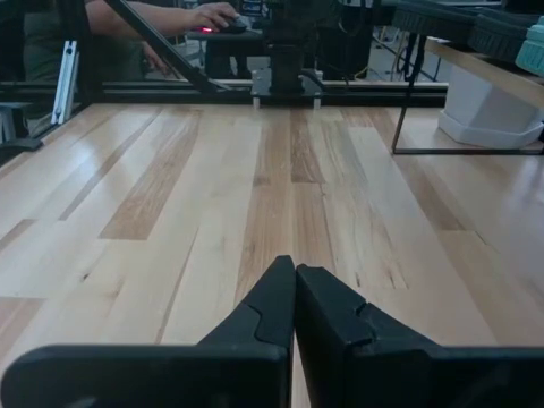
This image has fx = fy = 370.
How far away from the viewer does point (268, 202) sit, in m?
Close to 0.39 metres.
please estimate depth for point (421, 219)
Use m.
That's 0.36 metres.
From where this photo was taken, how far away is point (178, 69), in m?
The depth is 0.64 metres.
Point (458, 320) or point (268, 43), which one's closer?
I'd say point (458, 320).
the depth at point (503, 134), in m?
About 0.50 metres.
